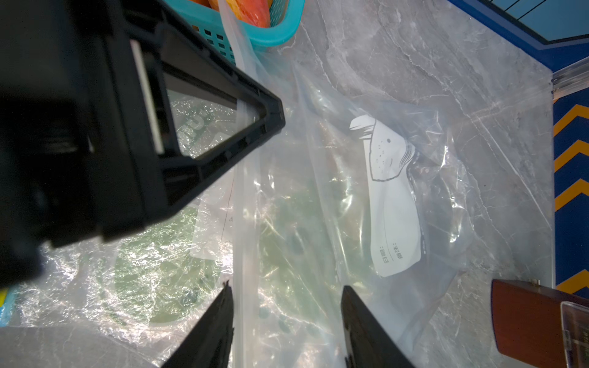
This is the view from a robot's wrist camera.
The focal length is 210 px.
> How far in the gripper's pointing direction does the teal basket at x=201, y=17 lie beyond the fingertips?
12.6 cm
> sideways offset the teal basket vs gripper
6.7 cm left
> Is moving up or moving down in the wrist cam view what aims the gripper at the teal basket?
Up
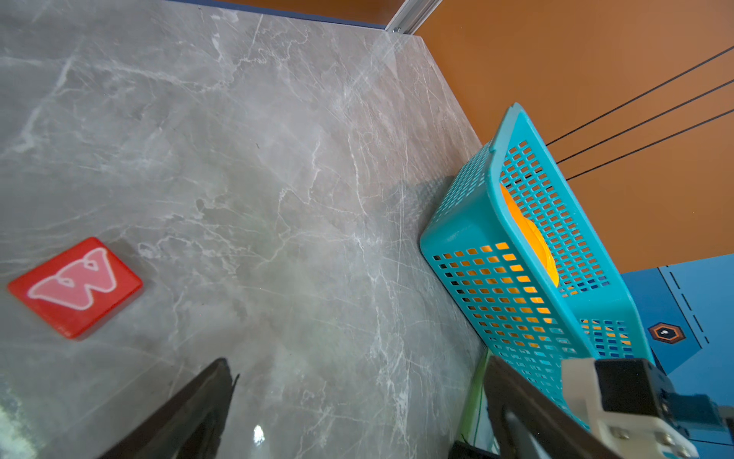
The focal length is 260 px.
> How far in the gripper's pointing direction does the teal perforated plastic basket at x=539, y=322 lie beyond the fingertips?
9.6 cm
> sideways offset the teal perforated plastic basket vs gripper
15.2 cm right
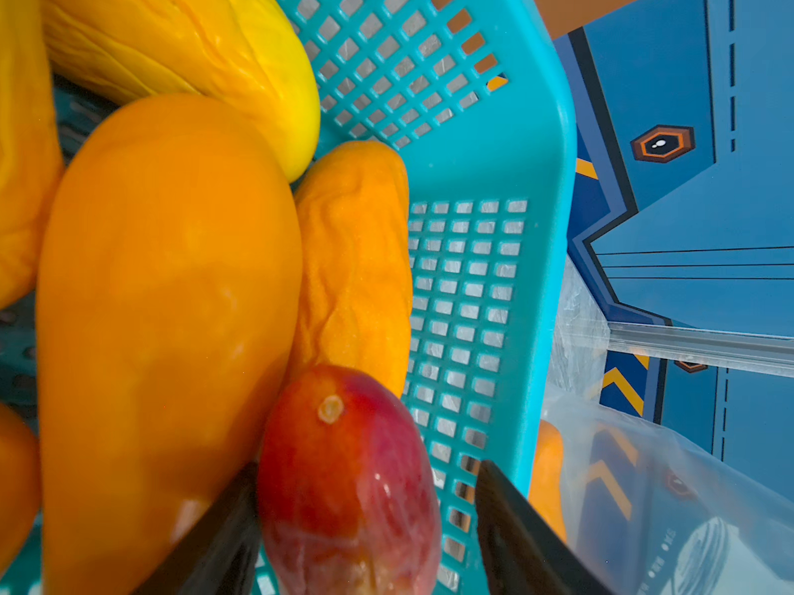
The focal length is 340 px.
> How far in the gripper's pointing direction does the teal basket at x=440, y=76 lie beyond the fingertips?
11.3 cm
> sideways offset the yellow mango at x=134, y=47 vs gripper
6.6 cm left
